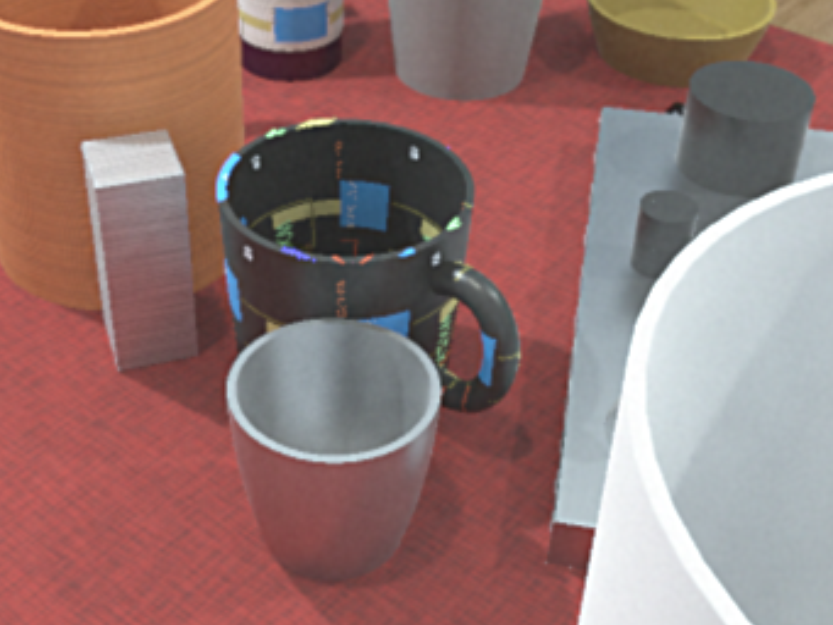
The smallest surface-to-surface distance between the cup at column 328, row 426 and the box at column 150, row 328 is 57 millimetres.
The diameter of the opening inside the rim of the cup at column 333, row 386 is 50 millimetres.
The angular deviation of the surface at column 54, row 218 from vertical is 0 degrees.
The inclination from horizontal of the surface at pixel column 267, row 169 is 87 degrees.
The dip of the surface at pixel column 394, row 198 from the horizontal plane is 87 degrees.
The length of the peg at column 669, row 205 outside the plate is 23 millimetres.
